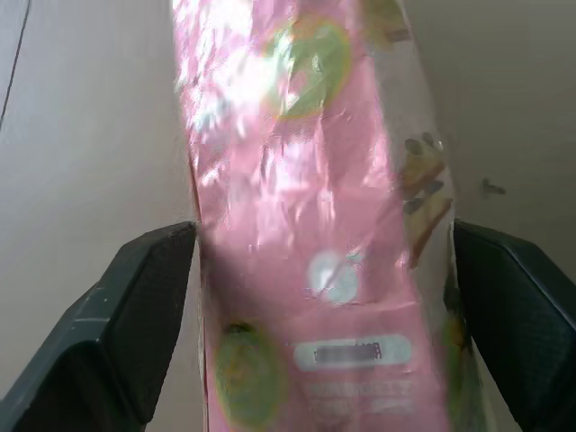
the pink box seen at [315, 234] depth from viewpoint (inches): 3
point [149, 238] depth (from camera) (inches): 3
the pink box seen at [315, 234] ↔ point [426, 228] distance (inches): 1
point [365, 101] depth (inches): 3
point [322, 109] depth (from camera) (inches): 3
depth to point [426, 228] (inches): 3
